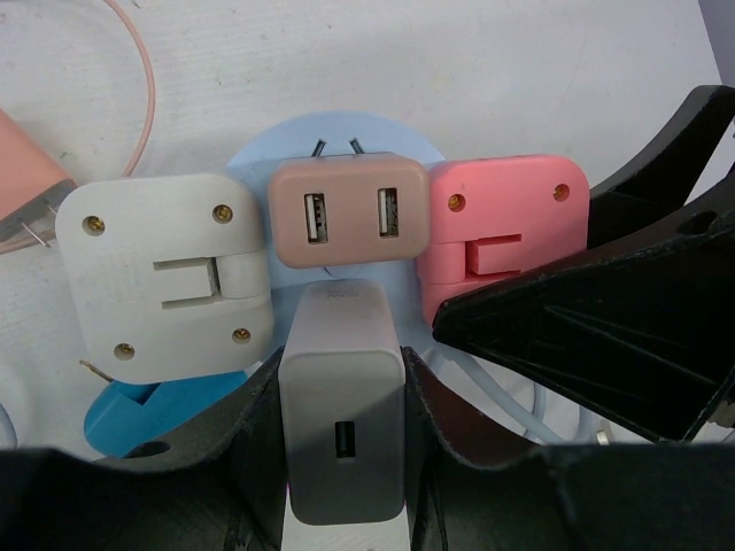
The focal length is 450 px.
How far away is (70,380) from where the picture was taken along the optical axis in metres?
0.206

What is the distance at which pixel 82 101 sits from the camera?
0.713 feet

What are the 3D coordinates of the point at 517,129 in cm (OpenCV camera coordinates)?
(10.7, -11.3, 33.4)

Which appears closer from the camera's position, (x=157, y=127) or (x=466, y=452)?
(x=466, y=452)

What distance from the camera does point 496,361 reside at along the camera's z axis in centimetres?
15.0

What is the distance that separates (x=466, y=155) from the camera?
312 millimetres

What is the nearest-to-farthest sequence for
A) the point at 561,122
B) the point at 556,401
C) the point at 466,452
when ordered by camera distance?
the point at 466,452 < the point at 556,401 < the point at 561,122

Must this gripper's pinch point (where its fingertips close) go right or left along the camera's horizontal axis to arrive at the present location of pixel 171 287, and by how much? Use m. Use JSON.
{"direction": "left", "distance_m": 0.055}

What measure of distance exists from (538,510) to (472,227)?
115mm

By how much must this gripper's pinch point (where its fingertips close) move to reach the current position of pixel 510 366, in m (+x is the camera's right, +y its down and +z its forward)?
(0.053, 0.005, 0.001)

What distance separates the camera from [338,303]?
144 mm

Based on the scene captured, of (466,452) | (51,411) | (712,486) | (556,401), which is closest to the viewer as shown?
(712,486)

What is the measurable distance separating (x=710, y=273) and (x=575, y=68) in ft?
1.029

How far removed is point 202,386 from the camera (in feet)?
0.701

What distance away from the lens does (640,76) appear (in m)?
0.402

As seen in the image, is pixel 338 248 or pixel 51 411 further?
pixel 51 411

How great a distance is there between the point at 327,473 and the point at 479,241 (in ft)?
0.279

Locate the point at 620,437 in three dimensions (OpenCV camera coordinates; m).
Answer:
(0.194, 0.125, 0.350)

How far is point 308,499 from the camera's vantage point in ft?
0.373

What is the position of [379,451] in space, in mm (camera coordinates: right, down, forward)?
(1, 44, 113)

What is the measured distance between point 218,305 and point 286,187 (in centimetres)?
5.3

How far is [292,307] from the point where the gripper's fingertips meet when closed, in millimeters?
36

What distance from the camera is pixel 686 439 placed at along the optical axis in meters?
0.132

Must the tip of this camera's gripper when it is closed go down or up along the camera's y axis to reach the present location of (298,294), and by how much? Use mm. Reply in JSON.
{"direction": "up", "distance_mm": 19}

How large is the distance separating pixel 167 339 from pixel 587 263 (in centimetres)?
13.1

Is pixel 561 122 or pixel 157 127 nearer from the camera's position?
pixel 157 127

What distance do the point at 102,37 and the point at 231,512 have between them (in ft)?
0.819
